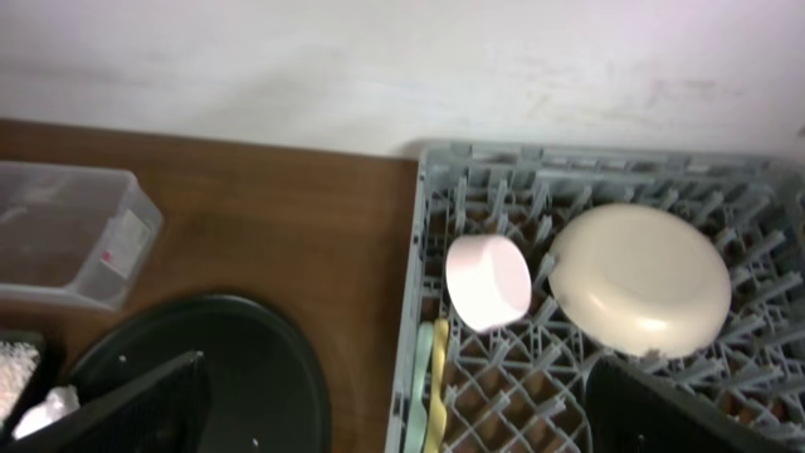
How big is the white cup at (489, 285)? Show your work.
Actual size ≈ 10.5 cm
Edges: (474, 235), (501, 324)
Size in pixels = √((501 − 474)² + (324 − 235)²) = 93 px
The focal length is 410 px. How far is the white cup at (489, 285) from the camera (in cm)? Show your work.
Distance = focal length × actual size ÷ size in pixels = 410 × 10.5 ÷ 93 = 46.3 cm
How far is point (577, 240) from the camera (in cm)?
48.3
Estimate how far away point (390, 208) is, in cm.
64.4
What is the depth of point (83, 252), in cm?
63.0
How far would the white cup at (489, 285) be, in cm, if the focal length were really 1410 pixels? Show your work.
Distance = focal length × actual size ÷ size in pixels = 1410 × 10.5 ÷ 93 = 159.2 cm
